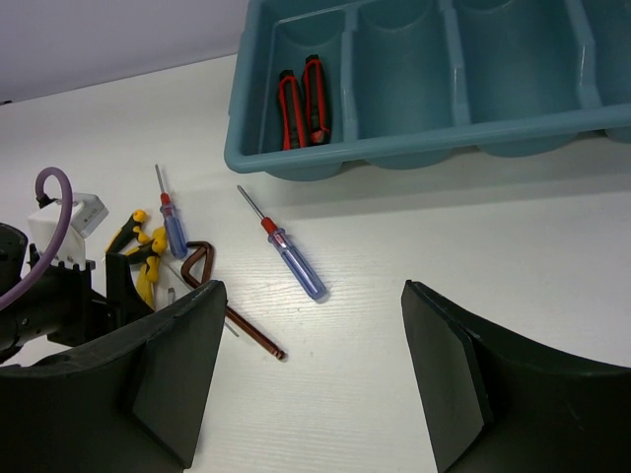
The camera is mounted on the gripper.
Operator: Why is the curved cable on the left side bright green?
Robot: It's purple, not green.
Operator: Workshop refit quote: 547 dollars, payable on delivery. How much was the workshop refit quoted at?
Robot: The workshop refit was quoted at 547 dollars.
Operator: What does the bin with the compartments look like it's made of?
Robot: Plastic, by the look of it.
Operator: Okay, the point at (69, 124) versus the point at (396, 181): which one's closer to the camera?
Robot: the point at (396, 181)
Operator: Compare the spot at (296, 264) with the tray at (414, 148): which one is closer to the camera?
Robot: the tray
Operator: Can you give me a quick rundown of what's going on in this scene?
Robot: A white work surface holds a scatter of hand tools, including screwdrivers with blue and red handles and some yellow-and-black handled tools. Behind them is a blue-grey bin split into compartments, one of which holds red-and-black items. Two dark gripper fingers reach in from the bottom, and another dark device with a cable sits at the left.
